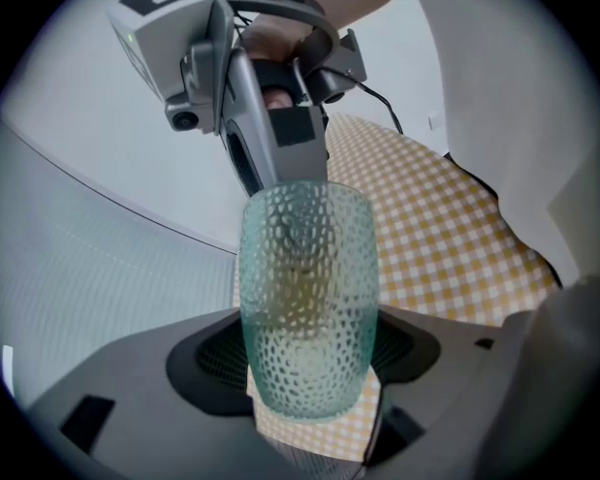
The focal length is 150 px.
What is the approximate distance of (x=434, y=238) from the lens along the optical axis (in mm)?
134

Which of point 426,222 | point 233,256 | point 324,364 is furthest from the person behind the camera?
point 233,256

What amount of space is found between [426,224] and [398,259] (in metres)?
0.055

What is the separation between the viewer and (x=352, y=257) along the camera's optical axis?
0.067m

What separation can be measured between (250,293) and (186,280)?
1.462 feet

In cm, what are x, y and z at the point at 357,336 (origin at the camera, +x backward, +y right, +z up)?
(-6.6, 3.0, -5.1)

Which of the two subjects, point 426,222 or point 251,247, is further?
point 426,222

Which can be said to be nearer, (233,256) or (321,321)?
(321,321)

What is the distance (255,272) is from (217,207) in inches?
24.81

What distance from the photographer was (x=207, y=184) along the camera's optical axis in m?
0.548

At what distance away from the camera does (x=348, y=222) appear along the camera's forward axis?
0.068 metres

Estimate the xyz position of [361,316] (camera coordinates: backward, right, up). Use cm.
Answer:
(-6.7, 3.1, -4.0)

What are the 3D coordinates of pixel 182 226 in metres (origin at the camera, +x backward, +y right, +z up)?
(-0.428, -0.406, 0.045)

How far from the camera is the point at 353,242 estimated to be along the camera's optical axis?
67 mm

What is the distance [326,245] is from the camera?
6.5cm

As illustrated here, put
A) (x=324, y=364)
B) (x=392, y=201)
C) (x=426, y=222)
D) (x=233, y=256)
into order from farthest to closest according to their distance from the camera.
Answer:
(x=233, y=256), (x=392, y=201), (x=426, y=222), (x=324, y=364)

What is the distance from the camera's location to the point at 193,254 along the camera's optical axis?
43.0 centimetres

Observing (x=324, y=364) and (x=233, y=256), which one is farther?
(x=233, y=256)

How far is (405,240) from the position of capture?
15.9cm

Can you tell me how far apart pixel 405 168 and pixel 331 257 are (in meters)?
0.225

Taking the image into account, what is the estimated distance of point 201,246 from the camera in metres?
0.462

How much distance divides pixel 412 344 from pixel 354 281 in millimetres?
48
